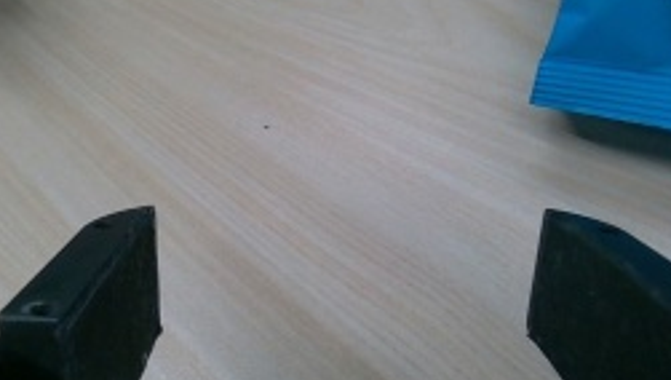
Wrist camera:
<question>Could you check if the surface at (177,132) is closer to the camera than 38 centimetres? Answer yes or no.</question>
<answer>yes</answer>
<question>Depth difference? the surface at (225,28) vs. the surface at (426,218). Give it in centimetres. Say it as you would aloud.</question>
<answer>six centimetres</answer>
<question>Give the 3D distance separating the surface at (642,92) and the surface at (471,65). Give it in centimetres. Say it as you would aloud.</question>
<answer>six centimetres</answer>
